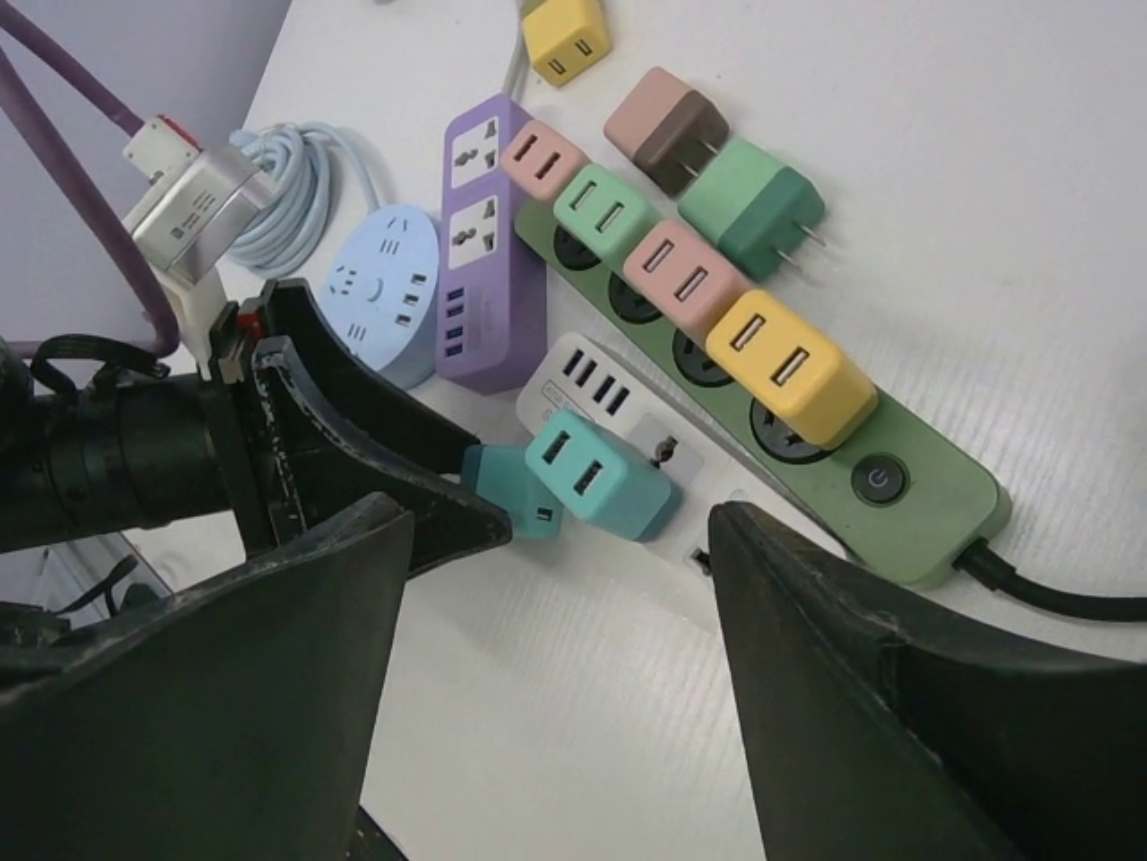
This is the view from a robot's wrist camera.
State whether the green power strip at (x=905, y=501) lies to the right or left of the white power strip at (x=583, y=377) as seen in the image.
Right

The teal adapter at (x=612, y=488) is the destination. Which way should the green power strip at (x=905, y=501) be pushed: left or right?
Left

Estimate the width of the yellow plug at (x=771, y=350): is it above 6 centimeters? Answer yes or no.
No

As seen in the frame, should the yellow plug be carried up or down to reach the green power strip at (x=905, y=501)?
Down

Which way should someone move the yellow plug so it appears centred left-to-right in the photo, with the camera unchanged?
Left

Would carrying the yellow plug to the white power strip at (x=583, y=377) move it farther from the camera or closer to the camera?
Farther

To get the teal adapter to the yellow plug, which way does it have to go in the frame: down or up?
Up

